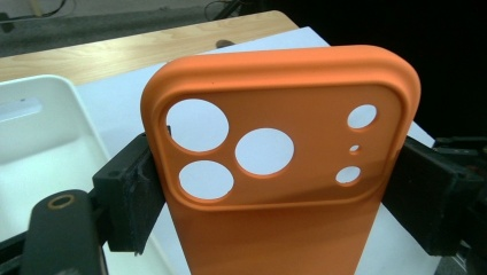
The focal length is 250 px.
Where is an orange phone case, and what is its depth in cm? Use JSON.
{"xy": [288, 225], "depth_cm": 9.1}
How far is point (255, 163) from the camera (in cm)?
36.2
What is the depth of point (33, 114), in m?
0.246
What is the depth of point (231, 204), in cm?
8.7
